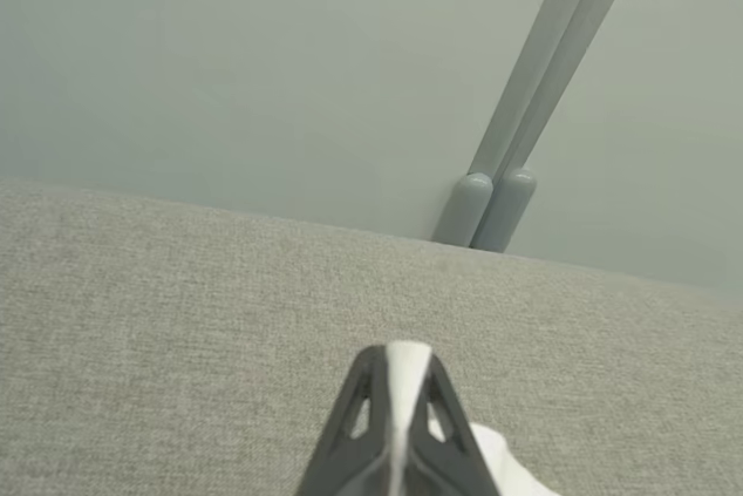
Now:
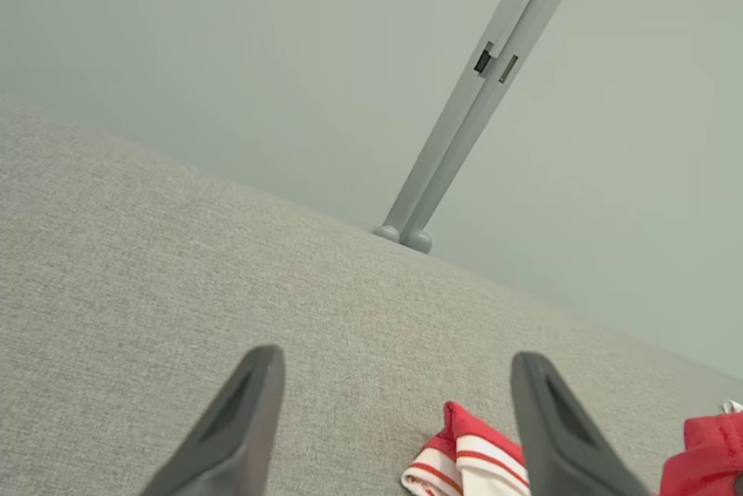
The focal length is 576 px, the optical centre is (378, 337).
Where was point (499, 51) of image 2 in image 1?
out of view
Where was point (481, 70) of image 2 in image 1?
out of view
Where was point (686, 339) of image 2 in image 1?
out of view
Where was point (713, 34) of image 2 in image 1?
out of view
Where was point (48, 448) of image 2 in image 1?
out of view
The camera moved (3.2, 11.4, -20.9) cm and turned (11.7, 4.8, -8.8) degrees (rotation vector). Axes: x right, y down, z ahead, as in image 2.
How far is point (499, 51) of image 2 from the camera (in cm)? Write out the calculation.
Same point in image 1: out of view, so can't triangulate
Depth: about 66.3 cm
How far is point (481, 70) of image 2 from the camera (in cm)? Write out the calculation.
Same point in image 1: out of view, so can't triangulate
Depth: about 67.6 cm
